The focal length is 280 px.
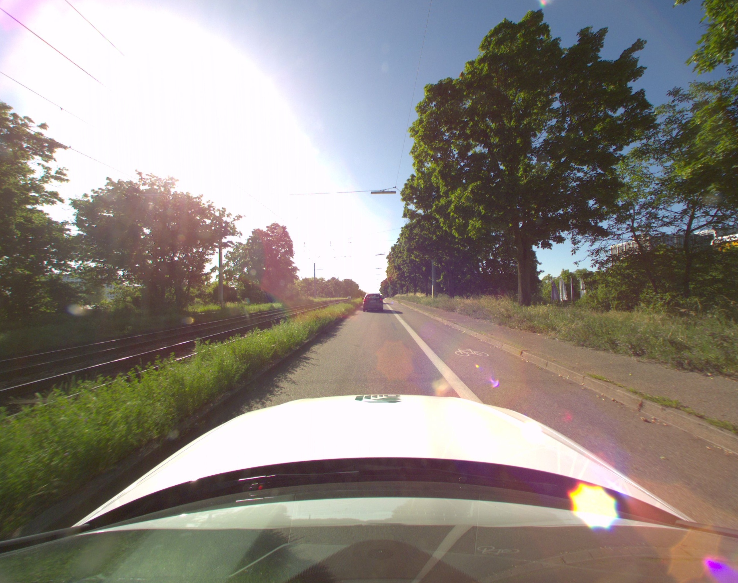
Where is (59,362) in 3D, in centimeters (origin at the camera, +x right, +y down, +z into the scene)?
(-739, 168, 649)

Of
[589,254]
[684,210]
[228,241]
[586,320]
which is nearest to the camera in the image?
[586,320]

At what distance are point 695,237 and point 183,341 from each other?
812 inches

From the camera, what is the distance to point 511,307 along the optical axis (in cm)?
1217

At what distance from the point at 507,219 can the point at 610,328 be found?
4.91 metres

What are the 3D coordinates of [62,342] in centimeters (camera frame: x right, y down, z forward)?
(-977, 164, 866)

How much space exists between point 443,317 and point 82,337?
49.2ft

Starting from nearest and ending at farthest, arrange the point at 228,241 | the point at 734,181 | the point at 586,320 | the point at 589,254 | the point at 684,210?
the point at 734,181, the point at 586,320, the point at 684,210, the point at 589,254, the point at 228,241

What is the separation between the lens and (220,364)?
3984mm

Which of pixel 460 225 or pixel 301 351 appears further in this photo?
pixel 460 225

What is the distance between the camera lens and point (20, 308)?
20856 millimetres

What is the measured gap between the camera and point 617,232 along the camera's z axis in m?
14.4

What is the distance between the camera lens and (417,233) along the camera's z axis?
2325 centimetres

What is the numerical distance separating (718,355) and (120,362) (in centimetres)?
1148

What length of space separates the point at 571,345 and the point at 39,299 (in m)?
35.2

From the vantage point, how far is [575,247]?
1456 cm

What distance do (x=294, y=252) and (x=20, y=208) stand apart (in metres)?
35.4

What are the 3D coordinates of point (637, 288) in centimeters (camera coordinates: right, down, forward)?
(1145, -4, 1203)

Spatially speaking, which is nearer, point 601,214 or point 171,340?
point 171,340

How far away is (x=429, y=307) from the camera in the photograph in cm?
2439

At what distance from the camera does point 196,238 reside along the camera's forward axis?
78.7 ft

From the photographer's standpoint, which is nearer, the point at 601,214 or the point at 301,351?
the point at 301,351

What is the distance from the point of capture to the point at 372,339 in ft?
29.1
